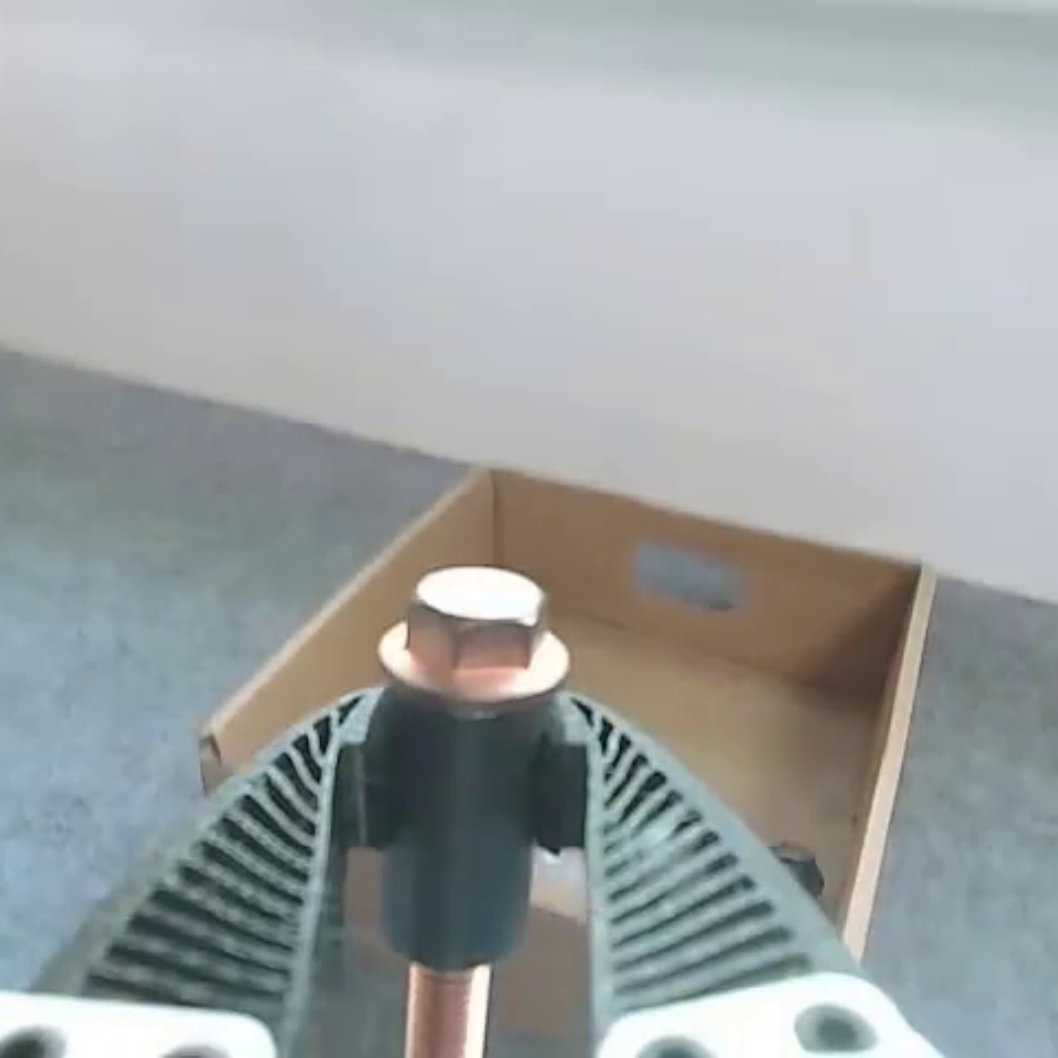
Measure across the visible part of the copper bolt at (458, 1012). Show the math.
Physical size ≈ 1.0 cm
Opposite edges: (409, 1009), (486, 1014)
Size in the image = √((486 − 409)² + (1014 − 1009)²) = 77 px
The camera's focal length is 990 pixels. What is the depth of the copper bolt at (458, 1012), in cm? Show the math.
Depth = focal length × physical size / size in the image = 990 × 1.0 / 77 = 12.9 cm
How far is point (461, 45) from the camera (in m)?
0.450
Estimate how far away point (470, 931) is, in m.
0.120
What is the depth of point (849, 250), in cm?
42.8
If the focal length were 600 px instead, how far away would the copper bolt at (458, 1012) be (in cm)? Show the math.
Depth = focal length × physical size / size in the image = 600 × 1.0 / 77 = 7.8 cm
